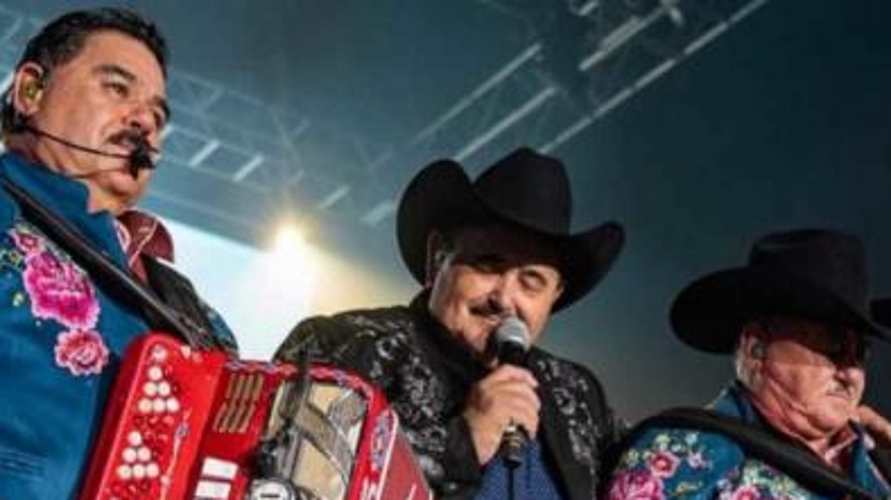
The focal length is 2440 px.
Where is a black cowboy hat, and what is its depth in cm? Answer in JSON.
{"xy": [792, 292], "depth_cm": 359.7}
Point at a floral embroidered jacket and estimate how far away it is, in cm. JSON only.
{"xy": [35, 458], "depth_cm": 250.6}
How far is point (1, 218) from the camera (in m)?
2.588
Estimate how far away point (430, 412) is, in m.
3.195
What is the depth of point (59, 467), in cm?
252.0
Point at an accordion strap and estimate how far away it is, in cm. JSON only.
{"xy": [111, 270], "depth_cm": 263.6}
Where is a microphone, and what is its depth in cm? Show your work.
Pixel: (518, 356)
Edge pixels: (509, 315), (514, 467)
Apparent size = sqrt((514 - 509)^2 + (467 - 315)^2) = 152 px
True size ≈ 20.3 cm
Distance = focal length * true size / apparent size = 2440 * 20.3 / 152 = 325.9 cm
